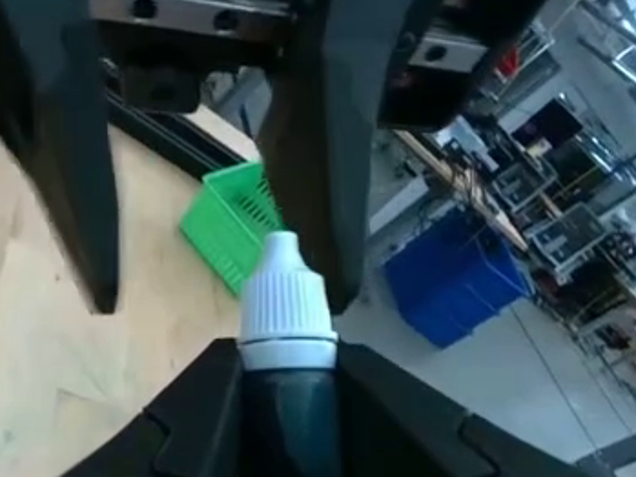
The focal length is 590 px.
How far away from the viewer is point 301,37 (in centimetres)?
14.2

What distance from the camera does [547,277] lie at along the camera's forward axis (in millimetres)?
5433

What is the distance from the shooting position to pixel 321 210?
0.12m

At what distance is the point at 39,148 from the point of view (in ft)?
0.35

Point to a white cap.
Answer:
(283,365)

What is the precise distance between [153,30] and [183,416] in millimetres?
116

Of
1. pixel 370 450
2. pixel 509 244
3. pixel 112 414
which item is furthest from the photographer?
pixel 509 244

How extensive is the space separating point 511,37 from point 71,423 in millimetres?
281

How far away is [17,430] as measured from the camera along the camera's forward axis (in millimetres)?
278

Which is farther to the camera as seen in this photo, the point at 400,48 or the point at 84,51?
the point at 400,48

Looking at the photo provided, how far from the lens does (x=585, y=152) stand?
5.22 m

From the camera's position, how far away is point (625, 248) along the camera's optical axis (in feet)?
17.12

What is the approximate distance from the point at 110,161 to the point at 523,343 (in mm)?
4997

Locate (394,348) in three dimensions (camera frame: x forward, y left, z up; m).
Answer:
(2.958, -0.362, -0.542)

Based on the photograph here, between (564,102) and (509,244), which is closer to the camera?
(509,244)

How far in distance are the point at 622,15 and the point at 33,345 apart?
221.64 inches

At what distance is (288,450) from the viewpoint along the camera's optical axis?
0.09 meters

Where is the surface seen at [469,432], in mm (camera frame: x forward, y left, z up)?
(71, -17, -23)
